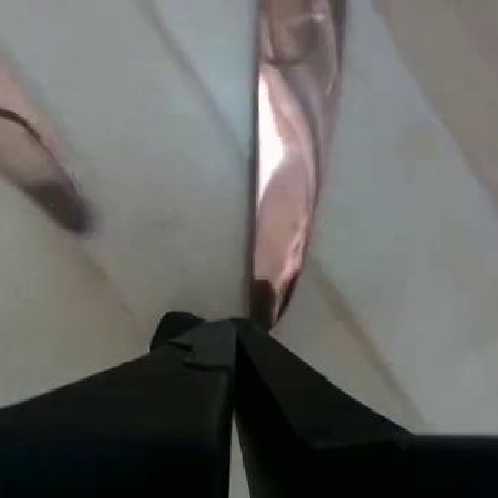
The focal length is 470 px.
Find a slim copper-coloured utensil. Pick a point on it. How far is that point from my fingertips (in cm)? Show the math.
Where the fingertips would meet: at (235, 339), depth ≈ 10.9 cm
Slim copper-coloured utensil: at (299, 29), depth ≈ 10.5 cm
Ahead = object depth - fingertip depth = 10.5 - 10.9 = -0.4 cm
Right of the fingertips ≈ 1.4 cm
Down from the fingertips ≈ -7.1 cm
Distance = sqrt(ahead^2 + right^2 + down^2) = sqrt((-0.4)^2 + 1.4^2 + (-7.1)^2) = 7.2 cm
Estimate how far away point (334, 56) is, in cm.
10.6
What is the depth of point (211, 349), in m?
0.084
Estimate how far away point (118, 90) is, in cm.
10.3
